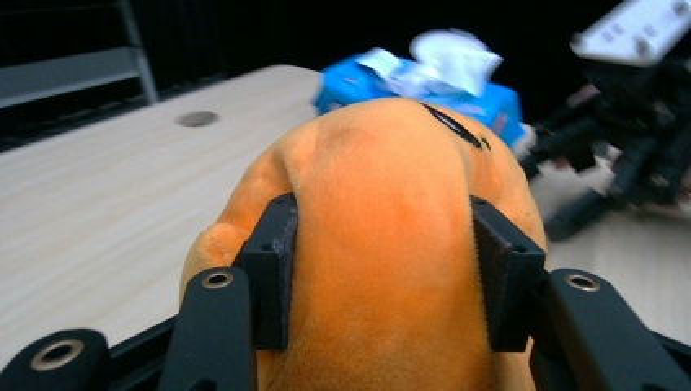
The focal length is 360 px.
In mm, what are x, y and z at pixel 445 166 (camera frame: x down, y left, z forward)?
(-7, -25, 87)

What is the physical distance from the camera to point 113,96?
6.781 feet

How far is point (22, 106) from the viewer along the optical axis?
1775 mm

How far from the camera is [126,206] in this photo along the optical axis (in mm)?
304

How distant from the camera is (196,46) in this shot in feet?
6.667

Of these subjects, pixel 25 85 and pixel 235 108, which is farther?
pixel 25 85

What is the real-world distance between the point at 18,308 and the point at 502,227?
286 mm

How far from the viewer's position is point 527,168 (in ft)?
0.972

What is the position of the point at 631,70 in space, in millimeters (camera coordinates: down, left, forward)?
(-83, -190, 233)

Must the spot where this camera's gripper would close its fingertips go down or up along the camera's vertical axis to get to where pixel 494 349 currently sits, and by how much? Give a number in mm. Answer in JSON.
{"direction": "down", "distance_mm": 26}

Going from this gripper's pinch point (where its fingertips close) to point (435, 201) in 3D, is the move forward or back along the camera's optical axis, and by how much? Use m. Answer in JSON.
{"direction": "back", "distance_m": 0.031}

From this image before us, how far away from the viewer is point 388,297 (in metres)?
0.077

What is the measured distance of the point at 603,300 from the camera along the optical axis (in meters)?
0.061

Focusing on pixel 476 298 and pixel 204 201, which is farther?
pixel 204 201

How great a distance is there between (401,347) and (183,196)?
291 mm

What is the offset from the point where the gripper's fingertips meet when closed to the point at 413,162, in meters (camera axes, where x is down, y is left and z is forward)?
(-0.016, -0.007, -0.028)

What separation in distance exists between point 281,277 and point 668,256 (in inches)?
13.04

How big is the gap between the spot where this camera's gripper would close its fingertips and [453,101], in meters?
0.267

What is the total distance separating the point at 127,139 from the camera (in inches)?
15.77

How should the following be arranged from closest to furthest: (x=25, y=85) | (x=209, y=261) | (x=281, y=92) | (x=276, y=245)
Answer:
(x=276, y=245) → (x=209, y=261) → (x=281, y=92) → (x=25, y=85)

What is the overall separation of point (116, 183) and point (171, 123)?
134mm

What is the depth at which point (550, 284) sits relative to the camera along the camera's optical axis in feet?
0.219

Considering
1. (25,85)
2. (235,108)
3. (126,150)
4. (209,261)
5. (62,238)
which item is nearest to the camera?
(209,261)

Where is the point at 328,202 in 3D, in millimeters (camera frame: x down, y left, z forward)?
(2, 4, 83)

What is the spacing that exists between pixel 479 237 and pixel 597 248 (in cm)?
25.7

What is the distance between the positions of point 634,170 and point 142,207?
380 millimetres

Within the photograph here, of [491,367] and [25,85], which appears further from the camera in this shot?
[25,85]
